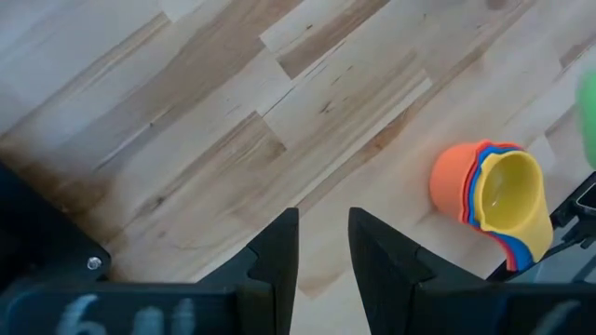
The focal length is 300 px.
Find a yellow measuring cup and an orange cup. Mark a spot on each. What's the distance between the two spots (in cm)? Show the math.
Yellow measuring cup: pixel (509, 200), depth ≈ 28.5 cm
Orange cup: pixel (452, 167), depth ≈ 27.8 cm
Offset across the image ≈ 6.7 cm
Depth offset = 28.5 - 27.8 = 0.7 cm
Total distance = √(offset across the image² + depth offset²) = √(6.7² + 0.7²) = 6.7 cm
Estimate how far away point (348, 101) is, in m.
0.274
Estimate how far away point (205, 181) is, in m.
0.252
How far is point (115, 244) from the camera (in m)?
0.241
